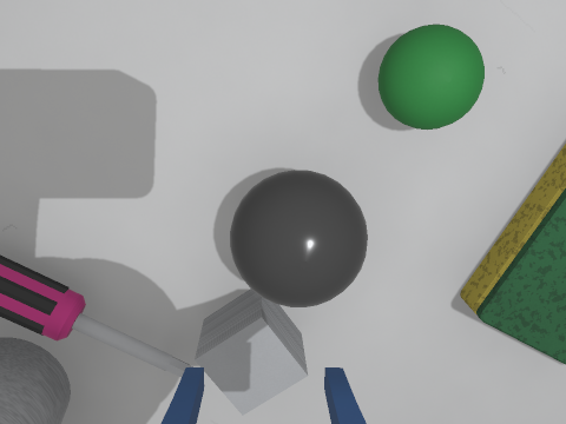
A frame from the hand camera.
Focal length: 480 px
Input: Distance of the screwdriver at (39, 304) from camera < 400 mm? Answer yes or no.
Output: yes
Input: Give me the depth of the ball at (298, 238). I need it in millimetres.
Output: approximately 171 mm
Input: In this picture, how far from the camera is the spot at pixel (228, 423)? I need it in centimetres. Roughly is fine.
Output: approximately 26 cm
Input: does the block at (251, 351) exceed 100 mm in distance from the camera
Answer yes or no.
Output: yes
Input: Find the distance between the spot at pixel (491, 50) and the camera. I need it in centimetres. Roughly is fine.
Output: approximately 21 cm
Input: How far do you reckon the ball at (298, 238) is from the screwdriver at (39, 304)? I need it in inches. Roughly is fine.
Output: approximately 5 in
